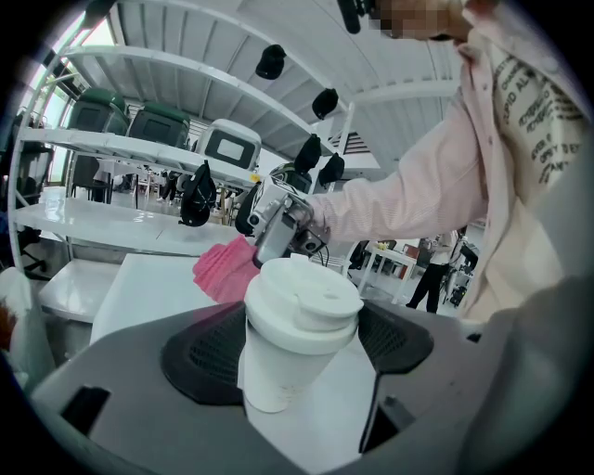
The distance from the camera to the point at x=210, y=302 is 10 inches.
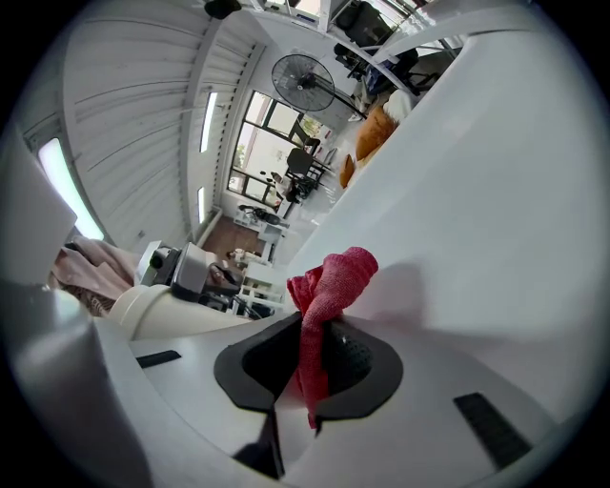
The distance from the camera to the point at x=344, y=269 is 4 inches.
